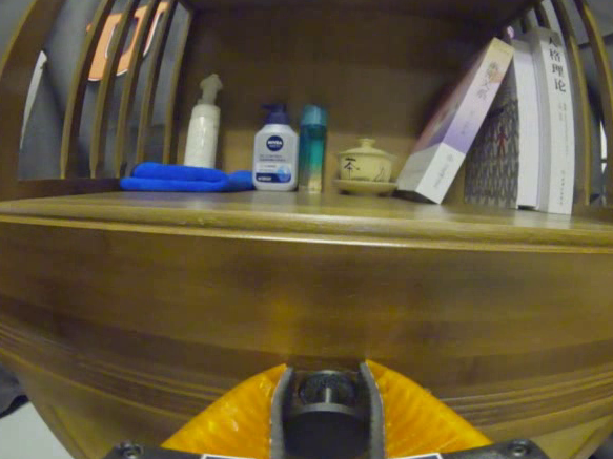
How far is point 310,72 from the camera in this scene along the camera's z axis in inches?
18.47

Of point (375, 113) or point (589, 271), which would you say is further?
point (375, 113)

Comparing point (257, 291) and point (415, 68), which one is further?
point (415, 68)

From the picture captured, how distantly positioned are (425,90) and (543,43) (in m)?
0.217

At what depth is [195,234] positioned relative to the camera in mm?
139

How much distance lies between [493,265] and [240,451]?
127mm

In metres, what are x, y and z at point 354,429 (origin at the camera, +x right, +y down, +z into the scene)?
(0.015, 0.079, 0.096)

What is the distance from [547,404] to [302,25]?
2.022 ft

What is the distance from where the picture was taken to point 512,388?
13.8cm

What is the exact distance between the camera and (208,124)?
0.449 meters

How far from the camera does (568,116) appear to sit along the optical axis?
0.904 ft

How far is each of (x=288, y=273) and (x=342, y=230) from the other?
0.098ft

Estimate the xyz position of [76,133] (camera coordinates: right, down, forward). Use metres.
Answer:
(-0.234, -0.110, 0.268)

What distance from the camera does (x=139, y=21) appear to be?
1.068 feet

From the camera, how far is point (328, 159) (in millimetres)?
488

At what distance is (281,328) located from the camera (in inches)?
5.59

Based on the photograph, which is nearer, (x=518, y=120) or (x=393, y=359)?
(x=393, y=359)
